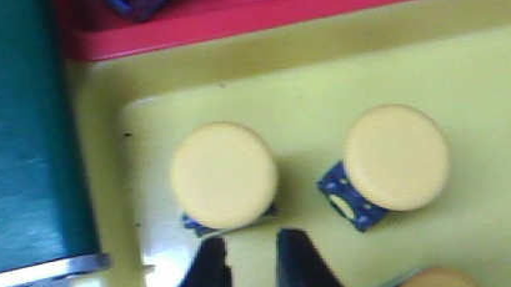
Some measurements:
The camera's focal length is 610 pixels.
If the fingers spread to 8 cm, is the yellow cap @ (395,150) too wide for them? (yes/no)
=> no
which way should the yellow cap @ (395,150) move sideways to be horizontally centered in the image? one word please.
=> left
